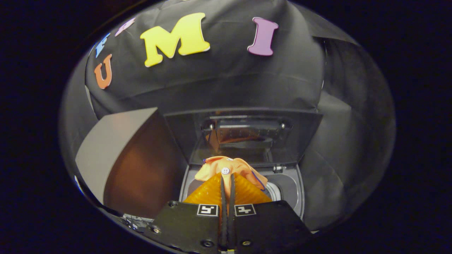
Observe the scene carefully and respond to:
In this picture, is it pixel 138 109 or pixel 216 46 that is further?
pixel 138 109

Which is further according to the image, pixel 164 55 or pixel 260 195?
pixel 164 55

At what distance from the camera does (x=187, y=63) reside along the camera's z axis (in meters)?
0.44

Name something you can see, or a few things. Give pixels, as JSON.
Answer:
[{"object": "grey panel", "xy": [116, 151]}, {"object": "orange garment", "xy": [226, 167]}]

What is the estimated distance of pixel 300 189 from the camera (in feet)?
0.86

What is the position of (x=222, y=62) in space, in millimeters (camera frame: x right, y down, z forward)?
(-34, -364, 457)

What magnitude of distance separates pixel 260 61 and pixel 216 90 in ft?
0.96

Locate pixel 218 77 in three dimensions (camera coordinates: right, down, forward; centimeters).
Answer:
(-5.5, -29.3, 51.6)

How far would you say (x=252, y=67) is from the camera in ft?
1.59

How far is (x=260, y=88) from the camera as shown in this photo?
1.850 ft

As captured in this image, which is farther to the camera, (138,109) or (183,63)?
(138,109)

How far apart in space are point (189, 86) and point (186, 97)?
0.08 metres

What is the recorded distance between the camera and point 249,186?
105mm

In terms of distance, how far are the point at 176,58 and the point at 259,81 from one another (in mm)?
456

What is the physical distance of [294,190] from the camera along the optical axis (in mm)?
270

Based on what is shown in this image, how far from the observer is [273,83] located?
53.7 centimetres

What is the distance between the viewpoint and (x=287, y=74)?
474mm

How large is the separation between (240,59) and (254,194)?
1.919 feet
